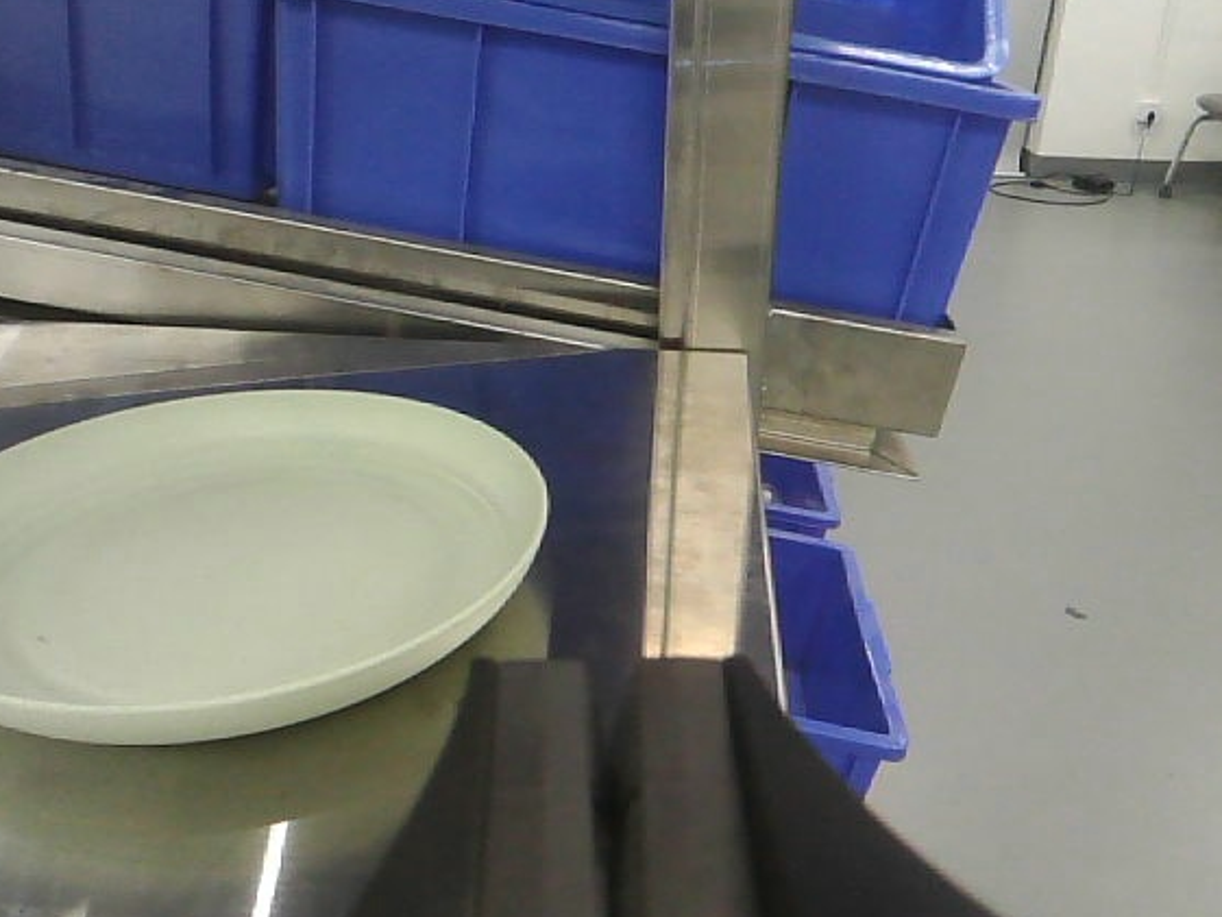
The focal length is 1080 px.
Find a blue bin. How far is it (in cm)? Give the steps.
Position in the image: (841, 700)
Edge pixels: (803, 536), (865, 792)
Apparent size = sqrt((865 - 803)^2 + (792 - 536)^2) = 263 px
True size ≈ 30.1 cm
Depth = focal length * true size / apparent size = 1080 * 30.1 / 263 = 123.6 cm
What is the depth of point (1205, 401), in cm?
269.6
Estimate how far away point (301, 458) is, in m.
0.446
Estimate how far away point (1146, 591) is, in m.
1.923
